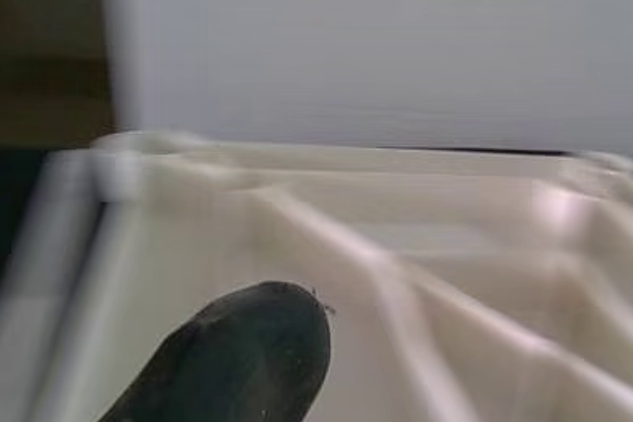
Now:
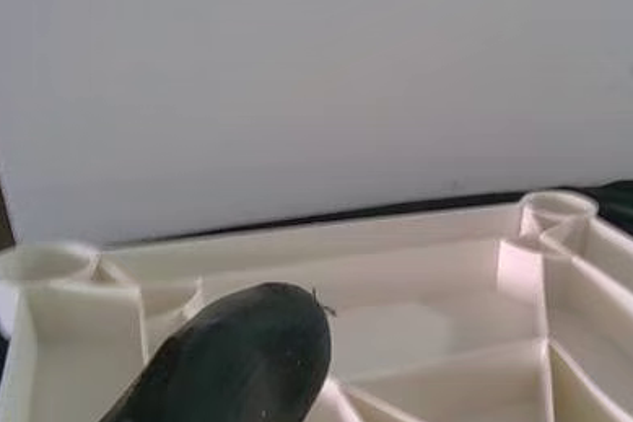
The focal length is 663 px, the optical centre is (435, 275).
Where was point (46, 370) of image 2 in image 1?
[148, 231]
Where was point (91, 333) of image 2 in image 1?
[187, 210]
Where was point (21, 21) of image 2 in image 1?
out of view
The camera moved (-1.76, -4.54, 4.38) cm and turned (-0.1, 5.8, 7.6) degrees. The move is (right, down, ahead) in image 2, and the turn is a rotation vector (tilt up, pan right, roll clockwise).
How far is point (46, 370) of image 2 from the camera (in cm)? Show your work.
Match in image 1: (148, 231)
Lens distortion: small
With the camera's turn undone = (148, 231) rotated by (0.1, -5.8, -7.6) degrees = (61, 272)
Parallax in y = 272 − 370 = -98 px
Pixels from centre = 272 − 275 = -3 px
Depth = (focal length × move down − pixels from centre × move ahead) ÷ parallax = (663 × (-4.54) − (-3) × 4.38) ÷ (-98) = (-3010.02 − (-13.14)) ÷ (-98) = -2996.88 ÷ (-98) = 30.6 cm
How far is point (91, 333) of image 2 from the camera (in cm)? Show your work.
Match in image 1: (187, 210)
Lens distortion: small
With the camera's turn undone = (187, 210) rotated by (0.1, -5.8, -7.6) degrees = (100, 245)
Parallax in y = 245 − 333 = -88 px
Pixels from centre = 245 − 275 = -30 px
Depth = (focal length × move down − pixels from centre × move ahead) ÷ parallax = (663 × (-4.54) − (-30) × 4.38) ÷ (-88) = (-3010.02 − (-131.4)) ÷ (-88) = -2878.62 ÷ (-88) = 32.7 cm
